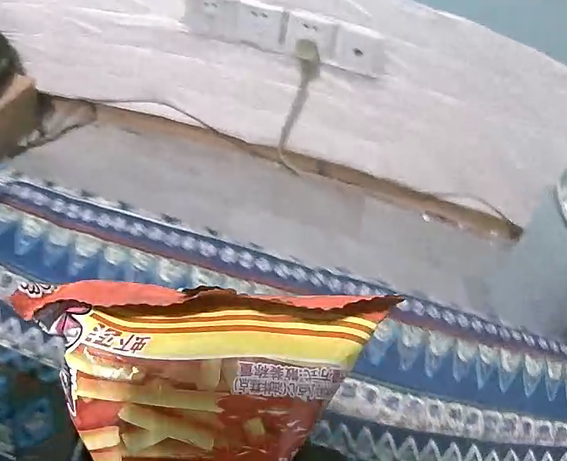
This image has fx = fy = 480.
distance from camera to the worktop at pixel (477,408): 13.8 inches
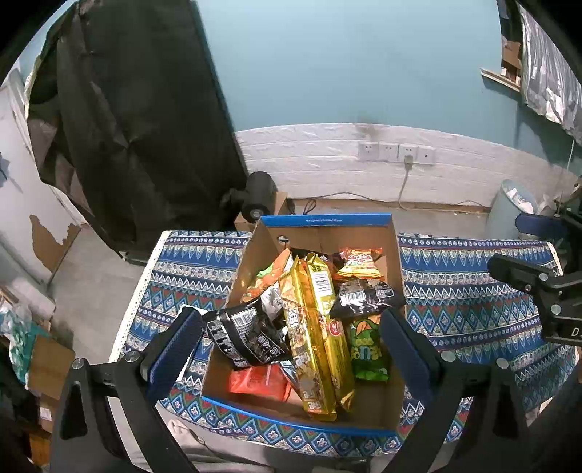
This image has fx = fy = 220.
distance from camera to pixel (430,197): 35.9 inches
